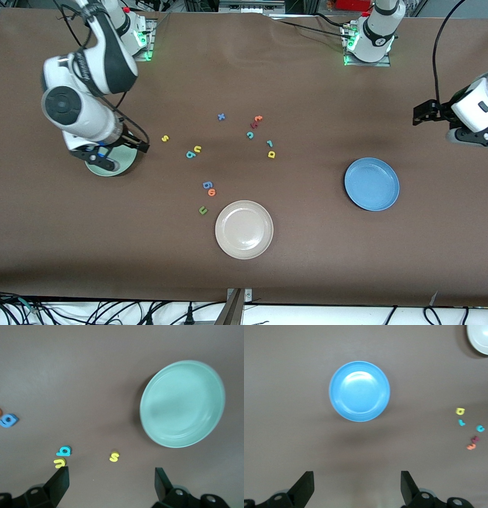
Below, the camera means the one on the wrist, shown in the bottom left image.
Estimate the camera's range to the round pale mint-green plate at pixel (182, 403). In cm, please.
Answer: 35.0 cm
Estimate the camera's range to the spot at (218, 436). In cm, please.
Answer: 38.8 cm
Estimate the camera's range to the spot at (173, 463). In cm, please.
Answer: 39.8 cm
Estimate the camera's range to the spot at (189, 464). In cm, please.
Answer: 40.4 cm
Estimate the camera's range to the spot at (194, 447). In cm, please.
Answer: 39.0 cm
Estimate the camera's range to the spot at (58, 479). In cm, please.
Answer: 12.5 cm
